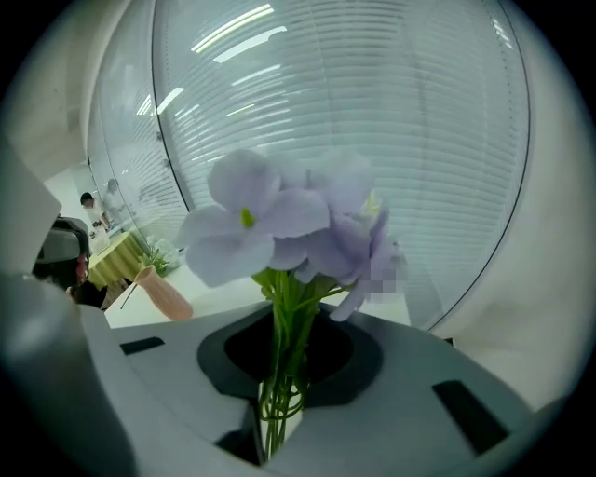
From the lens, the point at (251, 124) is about 27 centimeters away.
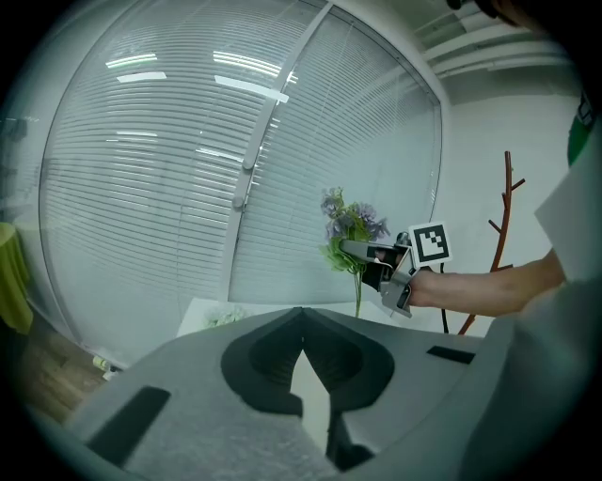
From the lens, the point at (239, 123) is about 32 centimeters away.
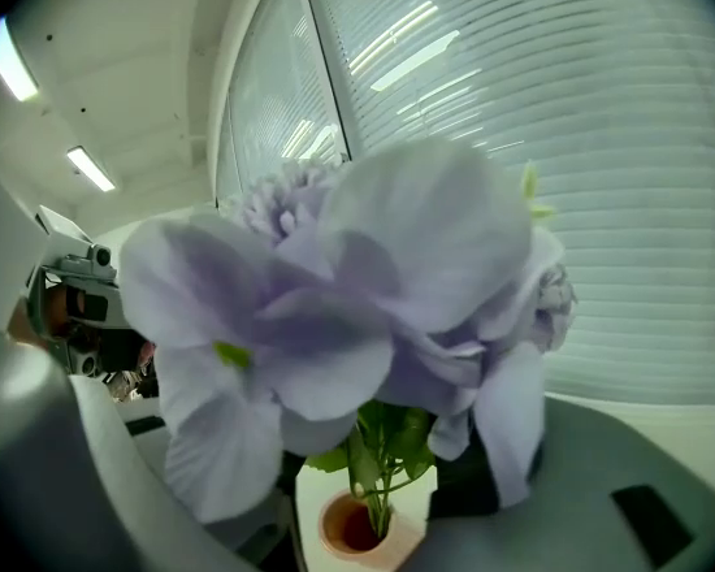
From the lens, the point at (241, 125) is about 90 centimeters away.
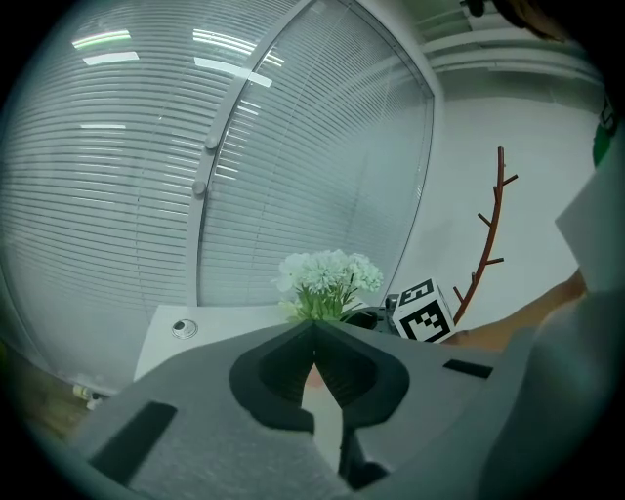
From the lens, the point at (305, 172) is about 43 centimeters away.
